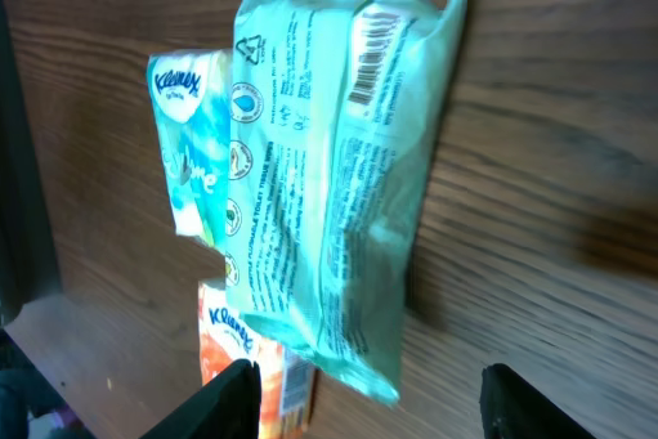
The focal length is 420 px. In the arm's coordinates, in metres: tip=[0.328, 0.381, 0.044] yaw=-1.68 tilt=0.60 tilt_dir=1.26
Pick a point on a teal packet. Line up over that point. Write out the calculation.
Teal packet: pixel (343, 63)
Where the gripper would land: (470, 297)
Offset right in the picture ≈ -0.034 m
Offset up in the picture ≈ 0.071 m
Picture right, in the arm's axes = (cos(yaw), sin(yaw)) = (cos(-1.68), sin(-1.68)) = (-0.109, -0.994)
Picture up, in the arm's axes = (-sin(yaw), cos(yaw)) = (0.994, -0.109)
Move = offset right × picture right + offset up × picture up = -0.034 × (-0.109, -0.994) + 0.071 × (0.994, -0.109) = (0.074, 0.026) m
Goal = tip + move = (0.328, 0.381) + (0.074, 0.026) = (0.402, 0.407) m
Length of the move = √(0.074² + 0.026²) = 0.078 m
Lined up to begin with (within 0.02 m)? 0.078 ≥ 0.02, so no
